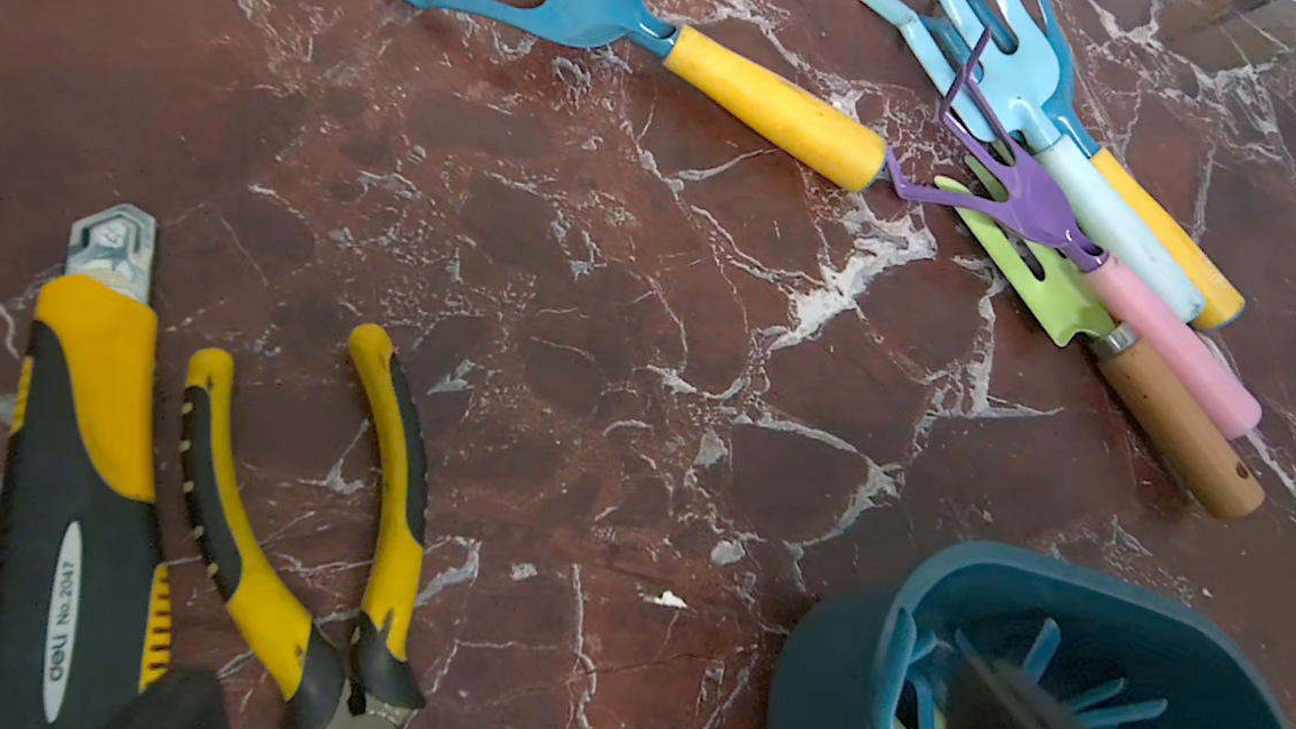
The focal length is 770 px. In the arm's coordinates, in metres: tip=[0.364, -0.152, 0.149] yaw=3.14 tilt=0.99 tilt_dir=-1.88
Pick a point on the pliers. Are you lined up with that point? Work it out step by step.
Pliers: at (354, 696)
Going straight down, the gripper lands at: (390, 679)
Error right in the picture ≈ -0.008 m
Error up in the picture ≈ -0.003 m
Picture right, in the arm's axes = (cos(yaw), sin(yaw)) = (cos(3.14), sin(3.14)) = (-1.000, 0.002)
Picture up, in the arm's axes = (-sin(yaw), cos(yaw)) = (-0.002, -1.000)
Move = error right × picture right + error up × picture up = -0.008 × (-1.000, 0.002) + (-0.003) × (-0.002, -1.000) = (0.008, 0.003) m
New position = tip + move = (0.364, -0.152) + (0.008, 0.003) = (0.372, -0.149) m
Length of the move = √(0.008² + 0.003²) = 0.009 m
Lined up (within 0.02 m)? 0.009 < 0.02, so yes
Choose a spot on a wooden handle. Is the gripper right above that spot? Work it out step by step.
Wooden handle: at (1192, 448)
Going straight down, the gripper lands at: (390, 679)
Error right in the picture ≈ 0.337 m
Error up in the picture ≈ 0.081 m
Picture right, in the arm's axes = (cos(yaw), sin(yaw)) = (cos(3.14), sin(3.14)) = (-1.000, 0.002)
Picture up, in the arm's axes = (-sin(yaw), cos(yaw)) = (-0.002, -1.000)
Move = error right × picture right + error up × picture up = 0.337 × (-1.000, 0.002) + 0.081 × (-0.002, -1.000) = (-0.337, -0.080) m
New position = tip + move = (0.364, -0.152) + (-0.337, -0.080) = (0.027, -0.232) m
Length of the move = √((-0.337)² + (-0.080)²) = 0.346 m
Lined up (within 0.02 m)? 0.346 ≥ 0.02, so no
